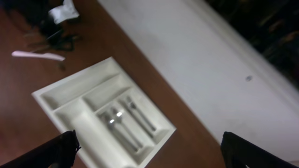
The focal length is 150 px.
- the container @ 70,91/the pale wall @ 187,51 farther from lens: The pale wall.
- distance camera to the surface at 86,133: 54.7 centimeters.
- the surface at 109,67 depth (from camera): 70.6 centimeters.
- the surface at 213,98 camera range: 68.7 centimeters.
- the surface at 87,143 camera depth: 53.2 centimeters.
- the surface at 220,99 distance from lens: 66.5 centimeters.
